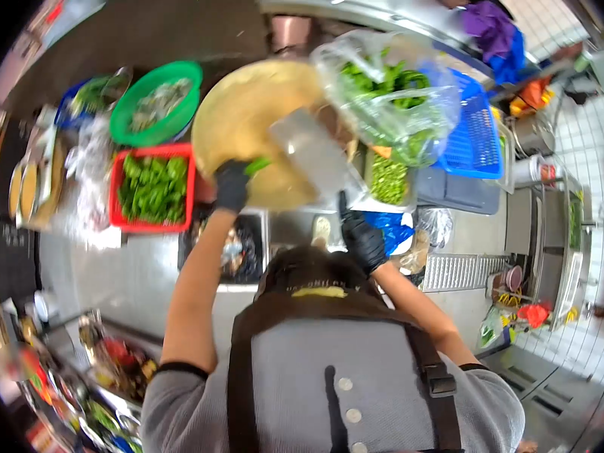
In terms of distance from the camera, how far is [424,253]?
1.305 m

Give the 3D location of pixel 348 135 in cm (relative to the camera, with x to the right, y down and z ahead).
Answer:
(11.5, -23.3, 55.1)

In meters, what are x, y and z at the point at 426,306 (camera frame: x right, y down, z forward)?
(0.222, 0.143, 0.356)

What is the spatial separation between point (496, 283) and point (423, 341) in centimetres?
251.8

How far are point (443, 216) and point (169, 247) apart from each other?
1923 millimetres

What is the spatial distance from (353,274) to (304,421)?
0.389 metres

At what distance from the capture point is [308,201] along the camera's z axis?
583mm

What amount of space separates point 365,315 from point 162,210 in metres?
0.585

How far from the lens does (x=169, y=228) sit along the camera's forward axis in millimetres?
602

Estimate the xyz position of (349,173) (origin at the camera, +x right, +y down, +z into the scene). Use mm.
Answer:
(101, -114, 479)

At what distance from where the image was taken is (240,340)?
0.747 ft

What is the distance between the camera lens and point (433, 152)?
0.518 meters

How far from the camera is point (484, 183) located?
2.296ft

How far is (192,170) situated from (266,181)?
20.9 centimetres

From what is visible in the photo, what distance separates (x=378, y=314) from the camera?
0.813 feet

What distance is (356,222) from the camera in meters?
0.443

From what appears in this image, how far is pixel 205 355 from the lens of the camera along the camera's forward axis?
0.242 metres
